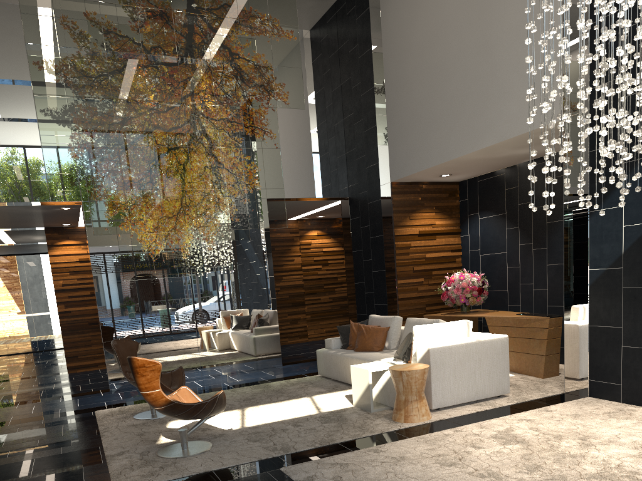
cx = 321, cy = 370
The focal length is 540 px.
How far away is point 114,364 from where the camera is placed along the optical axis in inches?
322

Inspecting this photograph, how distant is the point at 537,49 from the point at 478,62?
35.8 inches

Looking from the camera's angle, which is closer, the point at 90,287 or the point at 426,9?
the point at 426,9

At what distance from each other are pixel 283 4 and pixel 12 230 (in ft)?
21.1

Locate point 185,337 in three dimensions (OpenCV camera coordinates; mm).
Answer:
(-2148, -525, 8595)

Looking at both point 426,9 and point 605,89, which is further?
point 426,9

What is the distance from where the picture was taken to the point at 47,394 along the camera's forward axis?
8396mm

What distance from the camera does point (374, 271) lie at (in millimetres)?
9079

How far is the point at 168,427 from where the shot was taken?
18.8 ft

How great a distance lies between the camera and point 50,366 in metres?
12.0

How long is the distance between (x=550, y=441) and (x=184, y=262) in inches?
212

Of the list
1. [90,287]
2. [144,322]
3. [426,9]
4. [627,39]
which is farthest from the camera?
[90,287]

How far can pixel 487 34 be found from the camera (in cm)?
612

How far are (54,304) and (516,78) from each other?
14197 millimetres

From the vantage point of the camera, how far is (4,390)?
361 inches

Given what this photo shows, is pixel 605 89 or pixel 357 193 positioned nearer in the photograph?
pixel 605 89

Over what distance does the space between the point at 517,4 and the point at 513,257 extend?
3237 millimetres

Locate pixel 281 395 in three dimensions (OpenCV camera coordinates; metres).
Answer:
(-0.51, 0.32, 6.88)

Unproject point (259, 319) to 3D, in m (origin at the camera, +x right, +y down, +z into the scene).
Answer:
(-1.04, -0.85, 9.07)

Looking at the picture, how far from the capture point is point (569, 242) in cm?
552

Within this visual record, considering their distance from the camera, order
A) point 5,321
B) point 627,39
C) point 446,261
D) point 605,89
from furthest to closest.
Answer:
point 5,321 > point 446,261 > point 627,39 > point 605,89

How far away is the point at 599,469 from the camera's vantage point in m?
3.65

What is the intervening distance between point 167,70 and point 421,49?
3381 mm
